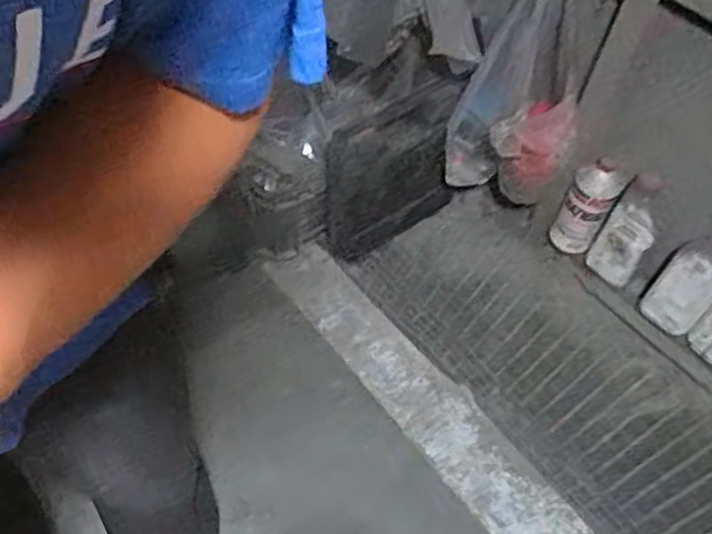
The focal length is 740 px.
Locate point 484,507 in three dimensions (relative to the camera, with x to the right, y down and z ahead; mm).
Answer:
(203, 392, 1228)

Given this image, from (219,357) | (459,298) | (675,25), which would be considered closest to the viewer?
(675,25)

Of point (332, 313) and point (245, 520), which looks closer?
point (245, 520)

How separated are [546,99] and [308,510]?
0.80 metres

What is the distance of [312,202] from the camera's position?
143.0cm

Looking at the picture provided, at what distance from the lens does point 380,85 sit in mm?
1466

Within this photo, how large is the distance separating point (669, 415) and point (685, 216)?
0.36 m

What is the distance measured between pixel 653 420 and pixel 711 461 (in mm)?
111

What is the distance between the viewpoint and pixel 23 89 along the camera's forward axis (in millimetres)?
228

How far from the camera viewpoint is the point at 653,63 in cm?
121.7

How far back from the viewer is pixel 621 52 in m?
1.25

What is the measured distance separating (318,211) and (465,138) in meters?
0.30

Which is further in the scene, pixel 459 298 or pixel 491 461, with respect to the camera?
pixel 459 298

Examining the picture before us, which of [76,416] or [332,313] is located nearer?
[76,416]

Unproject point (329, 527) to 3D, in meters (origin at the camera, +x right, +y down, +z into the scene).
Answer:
(-0.045, 0.416, 1.173)

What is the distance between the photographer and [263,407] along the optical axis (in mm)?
1303

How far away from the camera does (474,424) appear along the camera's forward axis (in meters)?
1.31

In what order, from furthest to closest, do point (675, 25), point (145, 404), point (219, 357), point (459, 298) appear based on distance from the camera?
point (459, 298)
point (219, 357)
point (675, 25)
point (145, 404)

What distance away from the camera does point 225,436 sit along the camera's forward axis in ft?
4.18

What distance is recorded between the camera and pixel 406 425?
1.31 metres

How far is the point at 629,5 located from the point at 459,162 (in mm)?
352

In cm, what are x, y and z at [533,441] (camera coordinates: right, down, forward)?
(29.9, 30.2, 131.6)

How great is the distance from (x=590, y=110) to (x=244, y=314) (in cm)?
70.1
